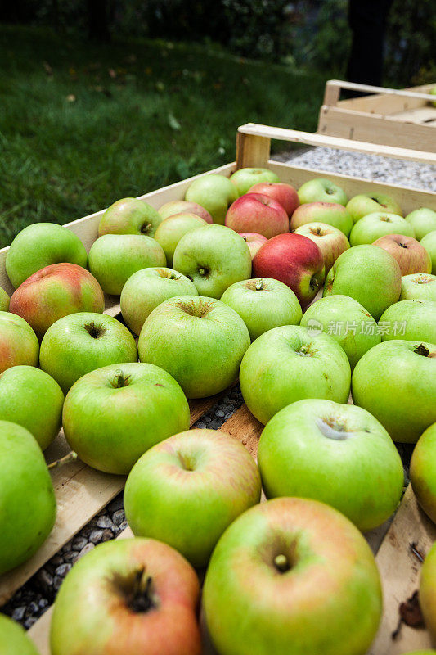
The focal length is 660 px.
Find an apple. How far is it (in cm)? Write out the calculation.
Location: (333, 460)
Edges: (264, 429), (402, 493)
Apparent span = √((402 − 264)² + (493 − 429)²) = 152 px
Real span ≈ 8.4 cm
Distance = focal length × real span / apparent span = 660 × 8.4 / 152 = 36.5 cm
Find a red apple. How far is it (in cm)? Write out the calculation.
Location: (56, 295)
Edges: (9, 309), (98, 283)
Apparent span = √((98 − 9)² + (309 − 283)²) = 93 px
Real span ≈ 7.1 cm
Distance = focal length × real span / apparent span = 660 × 7.1 / 93 = 50.4 cm
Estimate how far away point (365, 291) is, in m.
0.543
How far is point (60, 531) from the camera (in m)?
0.393
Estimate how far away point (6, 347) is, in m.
0.454
